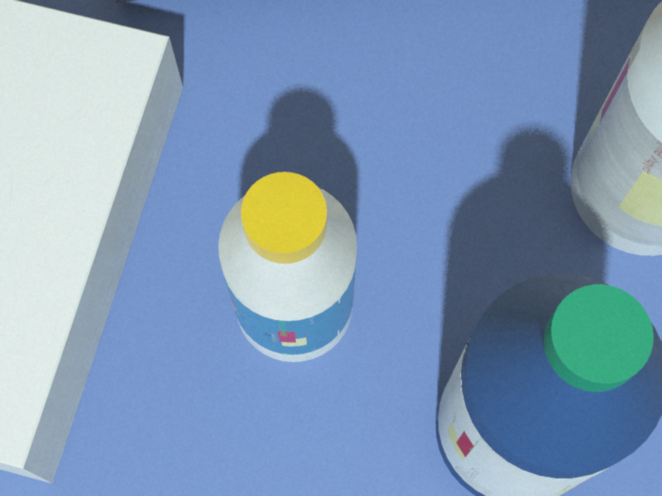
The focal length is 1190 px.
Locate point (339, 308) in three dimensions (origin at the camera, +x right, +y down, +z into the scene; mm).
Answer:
(3, 24, 473)

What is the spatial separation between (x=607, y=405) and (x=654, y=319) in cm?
17.4

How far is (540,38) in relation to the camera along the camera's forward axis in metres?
0.575

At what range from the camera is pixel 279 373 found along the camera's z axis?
525mm

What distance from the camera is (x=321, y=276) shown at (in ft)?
1.429

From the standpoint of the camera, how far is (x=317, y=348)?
0.511m

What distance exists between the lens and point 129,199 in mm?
519

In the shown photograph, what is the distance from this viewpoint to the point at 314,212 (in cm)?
41.4

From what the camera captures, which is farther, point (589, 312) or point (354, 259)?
point (354, 259)

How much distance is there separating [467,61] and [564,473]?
0.243 m

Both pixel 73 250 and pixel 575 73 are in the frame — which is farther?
pixel 575 73

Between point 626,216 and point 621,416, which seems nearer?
point 621,416

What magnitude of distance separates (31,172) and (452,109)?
0.648 feet

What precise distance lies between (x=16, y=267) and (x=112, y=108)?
7.9 cm

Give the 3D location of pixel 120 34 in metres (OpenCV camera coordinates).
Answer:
(-0.092, -0.093, 0.516)

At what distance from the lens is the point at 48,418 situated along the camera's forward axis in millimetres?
478

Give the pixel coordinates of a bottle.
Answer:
(550,388)

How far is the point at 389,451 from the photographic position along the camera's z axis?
20.26 inches
